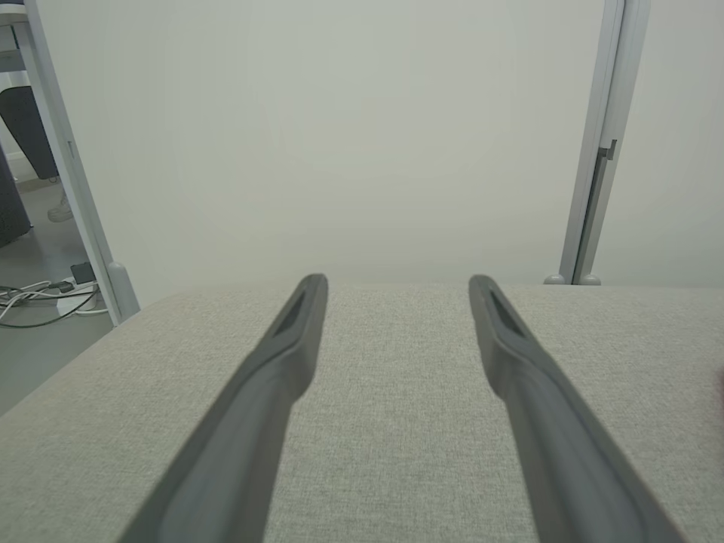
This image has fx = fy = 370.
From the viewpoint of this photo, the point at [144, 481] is 24.1 centimeters away.
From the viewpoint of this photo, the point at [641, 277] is 65.8 centimeters away.
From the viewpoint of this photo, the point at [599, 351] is 29.3 centimeters away.
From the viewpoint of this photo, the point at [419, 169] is 65.4 centimeters away.
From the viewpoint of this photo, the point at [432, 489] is 21.1 centimeters away.
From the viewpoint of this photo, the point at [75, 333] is 108.2 centimeters away.
